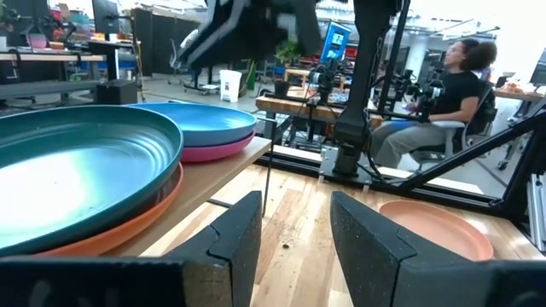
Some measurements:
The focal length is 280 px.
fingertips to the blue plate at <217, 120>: 336 mm.
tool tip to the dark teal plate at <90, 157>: 243 mm.
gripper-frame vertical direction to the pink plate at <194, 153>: Down.
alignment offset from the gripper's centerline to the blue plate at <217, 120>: Left: 99 mm; down: 38 mm.
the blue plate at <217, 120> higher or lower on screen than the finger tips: Higher.
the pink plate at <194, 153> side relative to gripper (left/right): Left.
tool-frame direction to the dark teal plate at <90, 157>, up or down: Down.
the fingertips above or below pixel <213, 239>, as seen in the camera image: Above.
